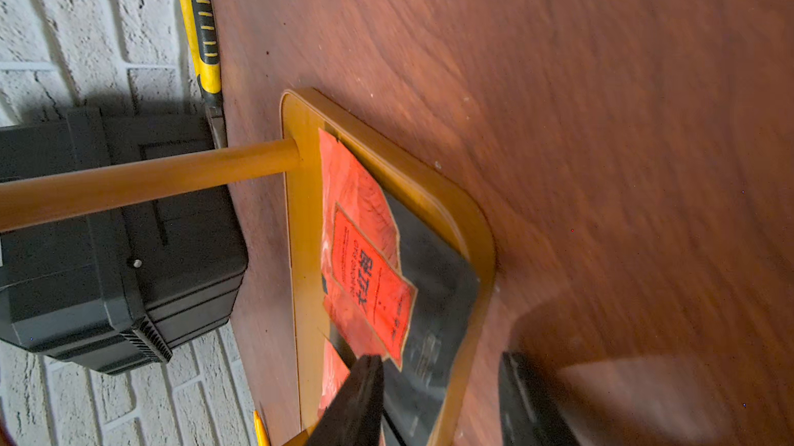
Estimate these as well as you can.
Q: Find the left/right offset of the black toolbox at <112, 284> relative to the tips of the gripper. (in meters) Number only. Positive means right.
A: -0.285
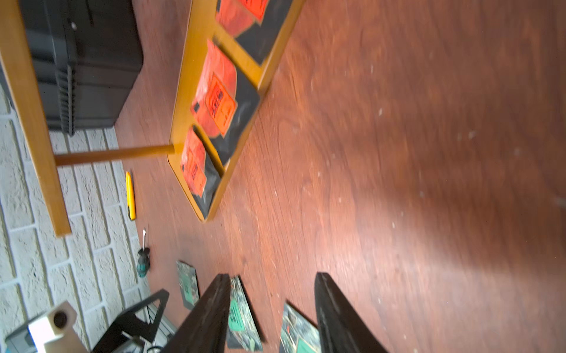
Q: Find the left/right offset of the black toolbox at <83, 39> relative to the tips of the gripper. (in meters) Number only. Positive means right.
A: -0.283
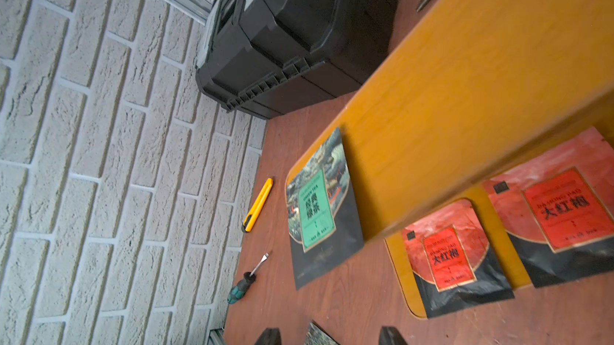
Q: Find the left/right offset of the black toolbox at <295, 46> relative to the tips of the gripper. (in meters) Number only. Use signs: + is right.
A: -0.047
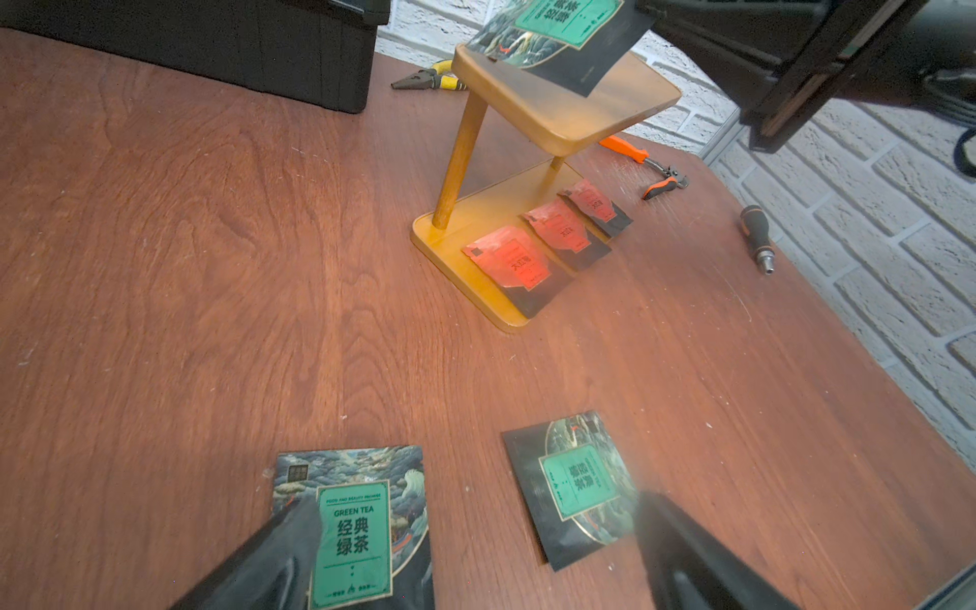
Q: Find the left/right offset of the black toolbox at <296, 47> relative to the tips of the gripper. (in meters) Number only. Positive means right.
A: -0.177
